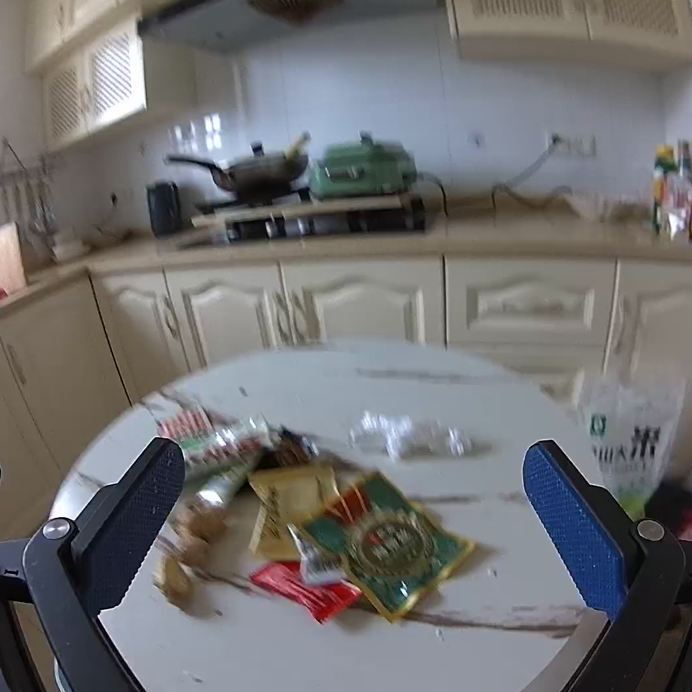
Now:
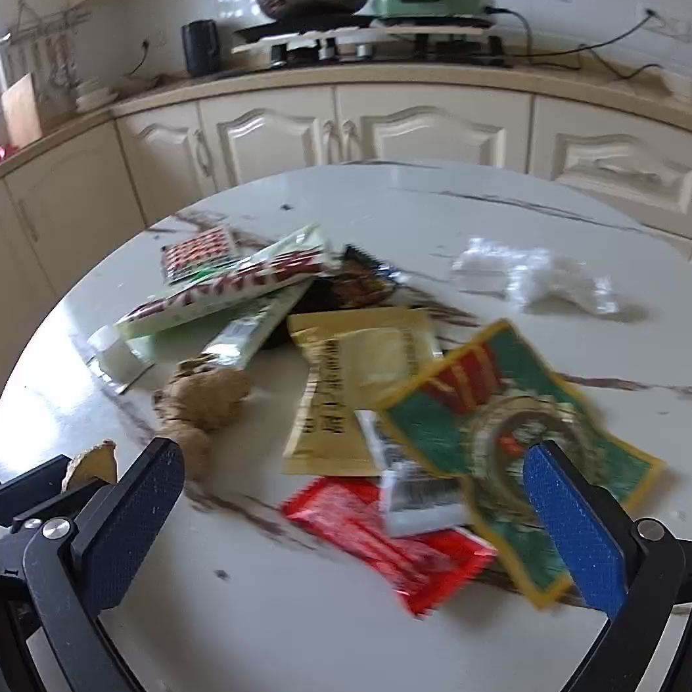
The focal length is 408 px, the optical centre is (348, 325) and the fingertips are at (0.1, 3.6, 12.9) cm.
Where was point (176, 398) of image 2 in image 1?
[186, 522]
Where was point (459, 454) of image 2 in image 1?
[343, 545]
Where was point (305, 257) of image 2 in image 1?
[256, 439]
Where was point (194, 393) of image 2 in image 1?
[197, 519]
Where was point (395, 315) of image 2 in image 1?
[312, 470]
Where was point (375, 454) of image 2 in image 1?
[298, 547]
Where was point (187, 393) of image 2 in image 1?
[193, 520]
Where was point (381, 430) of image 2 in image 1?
[301, 536]
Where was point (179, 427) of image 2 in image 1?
[189, 538]
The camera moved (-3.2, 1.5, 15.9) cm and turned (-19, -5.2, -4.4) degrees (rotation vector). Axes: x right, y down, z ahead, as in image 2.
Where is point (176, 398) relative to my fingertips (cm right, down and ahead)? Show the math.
In image 1: (186, 522)
Lens distortion: too large to triangulate
Estimated depth: about 18.3 cm
Right of the camera: about -8.4 cm
Down from the camera: about 3.6 cm
Offset = (right, down, depth) - fingertips = (-8.4, 3.6, 18.3) - (0.1, 3.6, 12.9) = (-8.5, 0.0, 5.4) cm
Would the fingertips close on that exact spot? no
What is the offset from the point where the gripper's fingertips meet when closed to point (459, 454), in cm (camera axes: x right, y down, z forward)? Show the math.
In image 1: (343, 545)
Lens distortion: too large to triangulate
Estimated depth: about 15.8 cm
Right of the camera: about 4.6 cm
Down from the camera: about 5.3 cm
Offset = (right, down, depth) - fingertips = (4.6, 5.3, 15.8) - (0.1, 3.6, 12.9) = (4.5, 1.7, 2.9) cm
Would the fingertips close on that exact spot? no
